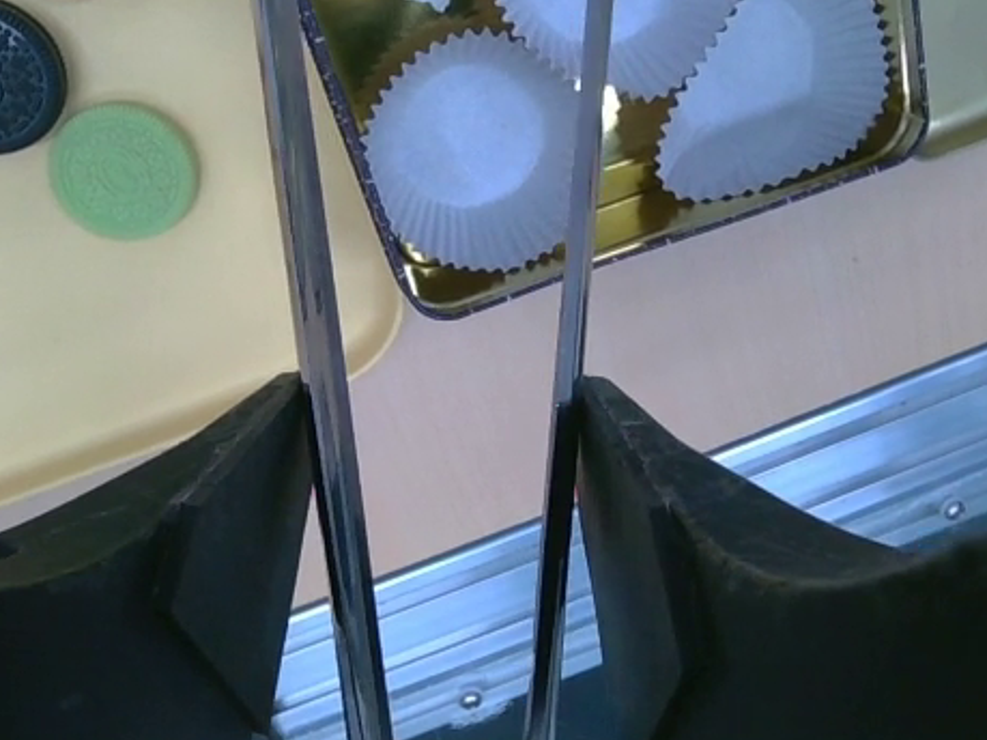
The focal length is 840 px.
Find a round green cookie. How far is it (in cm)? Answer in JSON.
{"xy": [123, 168], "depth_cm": 26.3}
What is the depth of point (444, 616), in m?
0.364
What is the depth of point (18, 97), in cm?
24.6
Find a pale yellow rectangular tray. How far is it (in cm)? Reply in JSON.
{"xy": [44, 351], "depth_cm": 28.7}
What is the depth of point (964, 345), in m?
0.358
